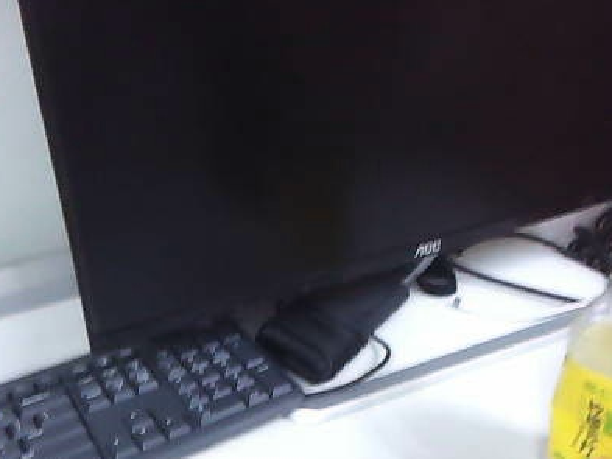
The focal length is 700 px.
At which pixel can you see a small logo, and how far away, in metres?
(429, 246), 0.569 metres

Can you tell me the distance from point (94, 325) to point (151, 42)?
185 millimetres

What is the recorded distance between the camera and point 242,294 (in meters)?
0.500

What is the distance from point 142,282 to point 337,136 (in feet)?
0.531

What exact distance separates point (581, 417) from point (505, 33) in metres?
0.261

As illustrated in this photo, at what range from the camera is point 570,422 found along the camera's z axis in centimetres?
44.6

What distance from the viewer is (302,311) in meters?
0.585

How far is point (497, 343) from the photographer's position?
602mm

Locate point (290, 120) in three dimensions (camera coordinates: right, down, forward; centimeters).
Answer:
(-1.0, -6.9, 45.7)

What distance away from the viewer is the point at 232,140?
443mm

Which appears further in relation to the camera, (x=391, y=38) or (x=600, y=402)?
(x=391, y=38)

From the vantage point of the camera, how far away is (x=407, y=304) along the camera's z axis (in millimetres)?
659

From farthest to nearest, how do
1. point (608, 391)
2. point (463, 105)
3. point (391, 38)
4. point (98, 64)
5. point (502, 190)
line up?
point (502, 190) > point (463, 105) > point (391, 38) > point (608, 391) > point (98, 64)

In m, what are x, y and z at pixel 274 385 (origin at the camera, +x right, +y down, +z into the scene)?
(-0.023, 0.116, 0.519)

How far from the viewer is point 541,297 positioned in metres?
0.666

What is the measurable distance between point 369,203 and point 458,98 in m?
0.094

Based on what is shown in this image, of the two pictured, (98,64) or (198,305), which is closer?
(98,64)

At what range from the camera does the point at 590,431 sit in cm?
43.7
